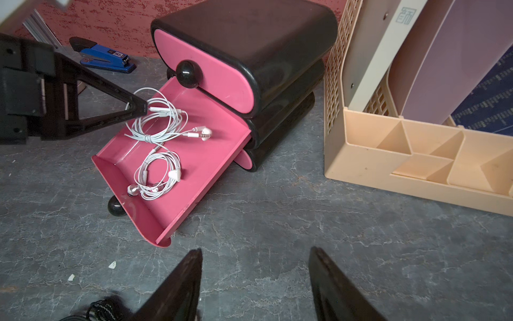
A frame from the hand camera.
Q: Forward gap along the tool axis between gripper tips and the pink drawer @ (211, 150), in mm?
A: 184 mm
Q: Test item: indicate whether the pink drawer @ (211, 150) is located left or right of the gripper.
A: Left
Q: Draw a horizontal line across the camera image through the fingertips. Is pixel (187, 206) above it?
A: Yes
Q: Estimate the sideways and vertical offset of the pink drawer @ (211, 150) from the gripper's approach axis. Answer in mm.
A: Left by 65 mm, down by 24 mm
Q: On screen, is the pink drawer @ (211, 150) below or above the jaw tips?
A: Above
